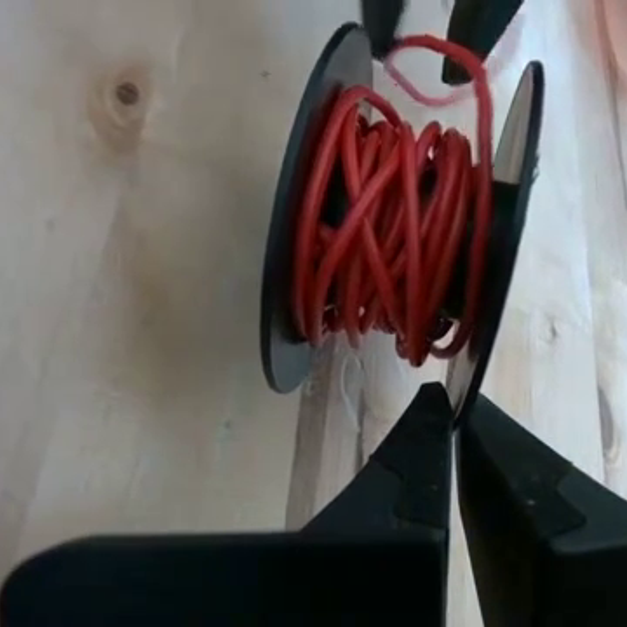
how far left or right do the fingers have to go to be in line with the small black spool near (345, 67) Around 20 millimeters to the left.
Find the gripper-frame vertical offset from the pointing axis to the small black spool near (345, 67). It's 62 millimeters up.
